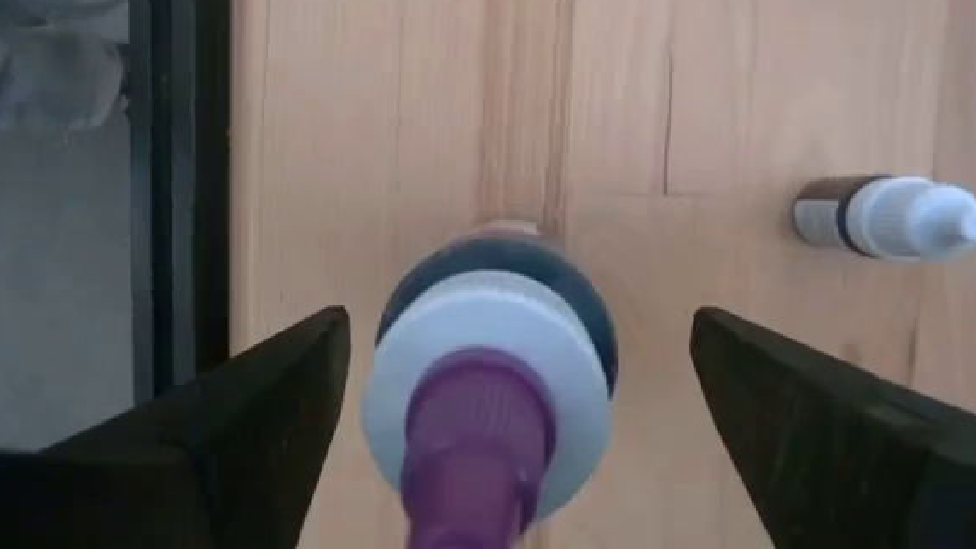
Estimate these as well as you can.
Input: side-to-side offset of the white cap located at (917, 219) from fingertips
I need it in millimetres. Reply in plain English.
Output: Relative to the jaws, the side-to-side position of the white cap located at (917, 219) is 77 millimetres right.
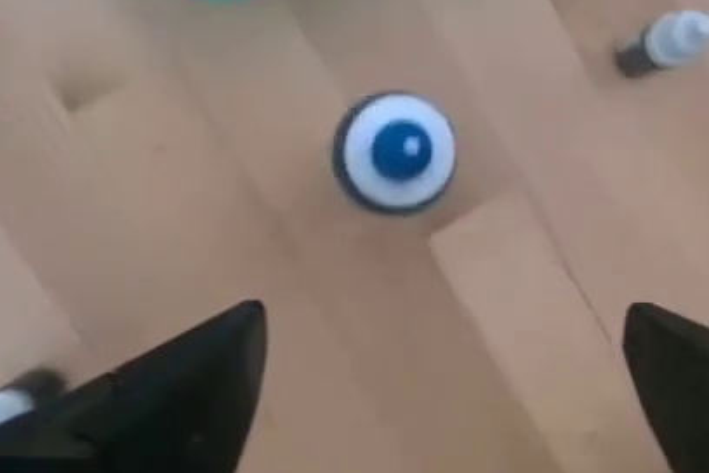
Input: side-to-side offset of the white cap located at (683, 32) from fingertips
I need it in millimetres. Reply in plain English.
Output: Relative to the jaws, the side-to-side position of the white cap located at (683, 32) is 93 millimetres right.
